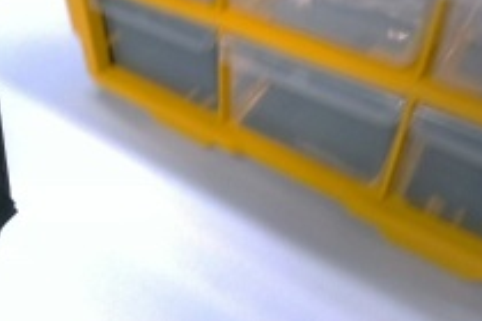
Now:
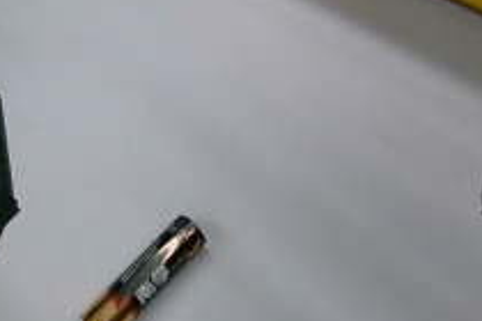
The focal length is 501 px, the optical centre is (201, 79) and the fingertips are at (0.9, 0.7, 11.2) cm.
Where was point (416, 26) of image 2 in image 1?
[247, 192]
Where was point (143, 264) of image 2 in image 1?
out of view
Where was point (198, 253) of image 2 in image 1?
out of view
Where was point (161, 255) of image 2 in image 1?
out of view
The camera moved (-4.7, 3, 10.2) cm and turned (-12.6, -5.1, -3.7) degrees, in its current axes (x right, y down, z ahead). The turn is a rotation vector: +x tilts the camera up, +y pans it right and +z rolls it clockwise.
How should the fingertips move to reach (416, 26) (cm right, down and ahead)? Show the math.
Match in image 1: (247, 192)
Lens distortion: small
With the camera's turn undone = (247, 192) rotated by (12.6, 5.1, 3.7) degrees = (287, 85)
Shift in x = 287 − 416 = -129 px
Pixels from centre = 287 − 201 = 86 px
Depth = (focal length × move right − pixels from centre × move ahead) ÷ shift = (501 × (-4.7) − 86 × 10.2) ÷ (-129) = (-2354.7 − 877.2) ÷ (-129) = -3231.9 ÷ (-129) = 25.1 cm
Right of the camera = (x − centre x) × depth ÷ focal length = (416 − 201) × 25.1 ÷ 501 = 10.8 cm
Down from the camera = (y − centre y) × depth ÷ focal length = (26 − 79) × 25.1 ÷ 501 = -2.7 cm
From the fingertips = (right, down, depth) − fingertips = (10.8, -2.7, 25.1) − (0.9, 0.7, 11.2) = (9.9, -3.4, 13.9) cm
Would closing now pinch that exact spot? no
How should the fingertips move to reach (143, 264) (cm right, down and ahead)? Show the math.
Match in image 1: out of view, so can't triangulate
Estimated depth ≈ 17.3 cm
Right of the camera = (x − centre x) × depth ÷ focal length = (143 − 201) × 17.3 ÷ 501 = -2.0 cm
Down from the camera = (y − centre y) × depth ÷ focal length = (264 − 79) × 17.3 ÷ 501 = 6.4 cm
From the fingertips = (right, down, depth) − fingertips = (-2.0, 6.4, 17.3) − (0.9, 0.7, 11.2) = (-2.9, 5.7, 6.1) cm
Would closing now pinch that exact spot? no
